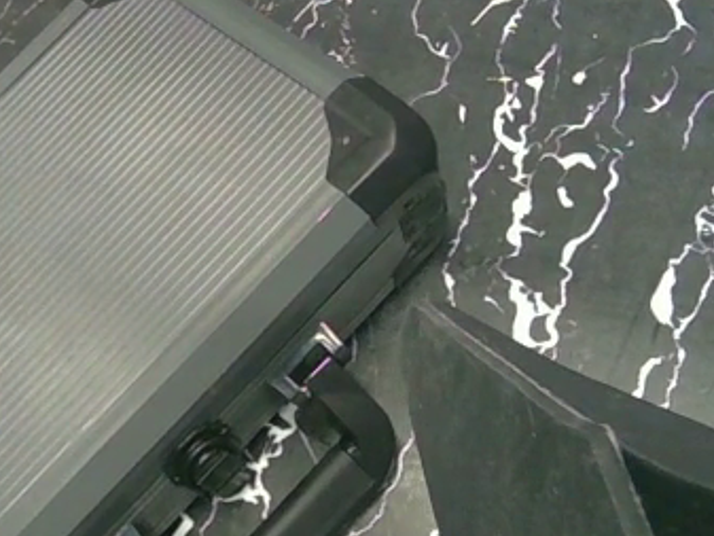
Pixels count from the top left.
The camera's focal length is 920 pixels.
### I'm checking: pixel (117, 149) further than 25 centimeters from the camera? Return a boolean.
true

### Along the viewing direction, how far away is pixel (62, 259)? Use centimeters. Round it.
About 39 centimeters from the camera.

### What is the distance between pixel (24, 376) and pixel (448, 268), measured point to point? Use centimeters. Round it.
The distance is about 21 centimeters.

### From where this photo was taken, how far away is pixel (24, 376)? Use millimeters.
Depth: 374 millimeters.

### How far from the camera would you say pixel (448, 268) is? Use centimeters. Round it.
47 centimeters or so.

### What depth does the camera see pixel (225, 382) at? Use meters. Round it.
The depth is 0.38 meters.

